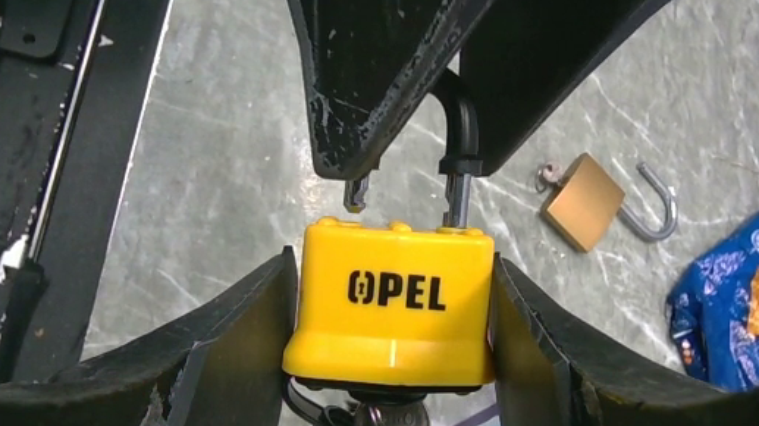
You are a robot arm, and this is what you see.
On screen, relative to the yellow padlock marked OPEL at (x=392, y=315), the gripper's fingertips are higher.
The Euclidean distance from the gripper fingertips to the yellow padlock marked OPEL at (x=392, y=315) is 2 cm.
